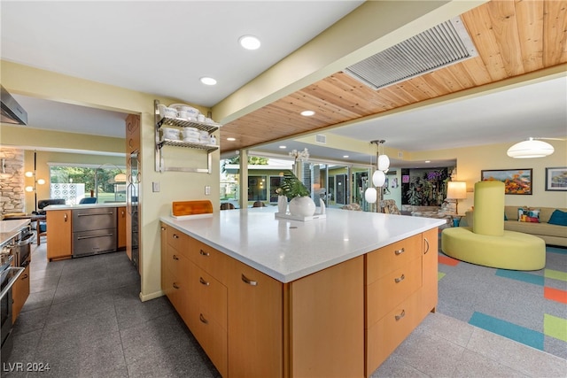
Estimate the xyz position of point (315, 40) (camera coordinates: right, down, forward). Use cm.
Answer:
(23, -106, 161)

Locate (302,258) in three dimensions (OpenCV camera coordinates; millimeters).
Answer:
(94, 342, 1117)

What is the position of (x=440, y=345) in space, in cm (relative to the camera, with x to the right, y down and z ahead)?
(125, 125, 180)

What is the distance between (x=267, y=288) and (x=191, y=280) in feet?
3.45

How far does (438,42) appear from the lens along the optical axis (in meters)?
1.60

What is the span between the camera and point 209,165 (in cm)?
298

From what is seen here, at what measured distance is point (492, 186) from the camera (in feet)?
12.0

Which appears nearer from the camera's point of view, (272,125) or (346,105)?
(346,105)

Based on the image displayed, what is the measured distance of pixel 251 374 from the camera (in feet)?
3.74

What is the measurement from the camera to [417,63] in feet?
6.02

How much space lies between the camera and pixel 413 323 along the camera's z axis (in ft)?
6.05

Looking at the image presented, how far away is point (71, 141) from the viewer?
186 inches

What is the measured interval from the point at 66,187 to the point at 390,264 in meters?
8.77

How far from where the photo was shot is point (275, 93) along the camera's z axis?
200 centimetres

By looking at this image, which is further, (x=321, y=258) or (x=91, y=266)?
(x=91, y=266)

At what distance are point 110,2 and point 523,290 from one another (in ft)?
15.6

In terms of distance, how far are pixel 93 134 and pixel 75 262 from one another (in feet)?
8.96

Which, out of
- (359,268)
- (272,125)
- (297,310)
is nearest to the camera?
(297,310)

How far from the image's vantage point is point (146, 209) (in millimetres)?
2557

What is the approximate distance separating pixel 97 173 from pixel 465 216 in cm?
1050

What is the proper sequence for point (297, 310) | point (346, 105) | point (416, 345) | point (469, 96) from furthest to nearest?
point (346, 105), point (469, 96), point (416, 345), point (297, 310)

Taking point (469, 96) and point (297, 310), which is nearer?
point (297, 310)

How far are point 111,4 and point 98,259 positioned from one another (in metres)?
4.11
